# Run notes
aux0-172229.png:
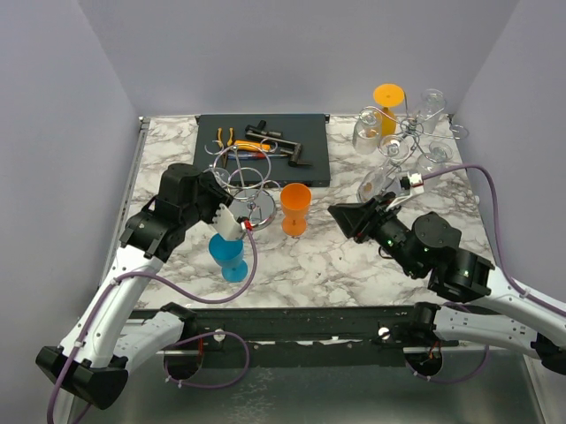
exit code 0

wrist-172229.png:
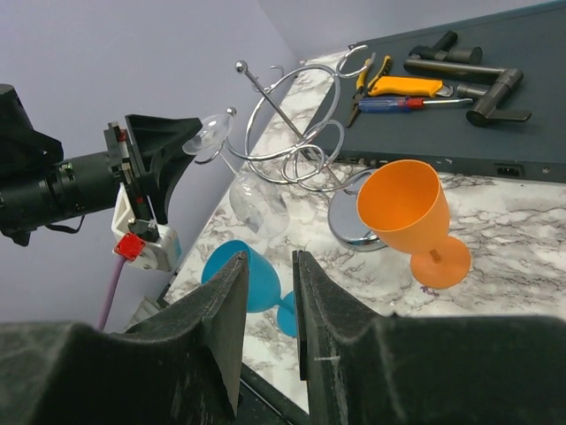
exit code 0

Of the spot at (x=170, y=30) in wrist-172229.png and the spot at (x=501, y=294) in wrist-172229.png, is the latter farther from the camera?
nope
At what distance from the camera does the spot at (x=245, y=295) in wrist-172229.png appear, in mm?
The camera sees the spot at (x=245, y=295) in wrist-172229.png at a depth of 139 millimeters.
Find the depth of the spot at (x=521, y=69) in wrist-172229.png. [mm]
The distance from the camera to the spot at (x=521, y=69) in wrist-172229.png is 453 millimeters.
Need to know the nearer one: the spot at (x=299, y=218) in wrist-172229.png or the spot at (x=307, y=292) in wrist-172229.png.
Of the spot at (x=299, y=218) in wrist-172229.png and the spot at (x=307, y=292) in wrist-172229.png, the shallower in depth is the spot at (x=307, y=292) in wrist-172229.png.
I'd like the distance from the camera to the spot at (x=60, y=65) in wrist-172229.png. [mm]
From the lens, the spot at (x=60, y=65) in wrist-172229.png is about 612 millimeters away.
